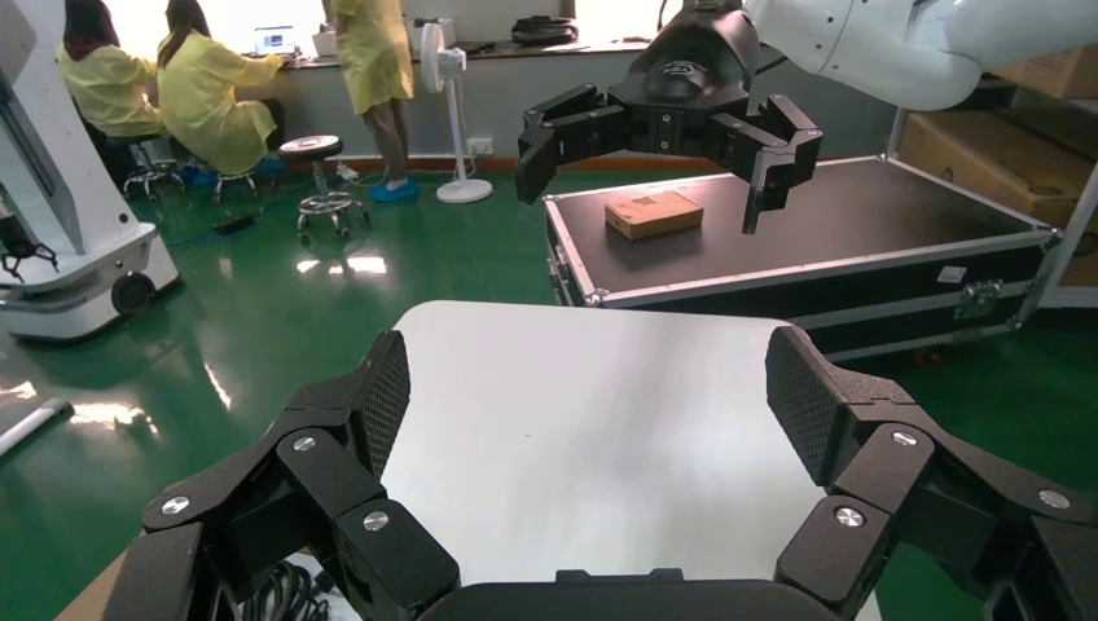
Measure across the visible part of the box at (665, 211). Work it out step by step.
Physical size ≈ 26.0 cm
Endpoints: (610, 224), (696, 205)
Apparent size = sqrt((696 - 610)^2 + (224 - 205)^2) = 88 px
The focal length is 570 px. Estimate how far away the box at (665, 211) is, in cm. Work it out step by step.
Distance from the camera = focal length * physical size / apparent size = 570 * 26.0 / 88 = 168.4 cm
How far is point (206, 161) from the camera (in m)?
3.305
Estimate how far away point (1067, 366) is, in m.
1.856
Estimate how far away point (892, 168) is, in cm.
196.1
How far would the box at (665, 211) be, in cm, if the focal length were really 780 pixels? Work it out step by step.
Distance from the camera = focal length * physical size / apparent size = 780 * 26.0 / 88 = 230.5 cm
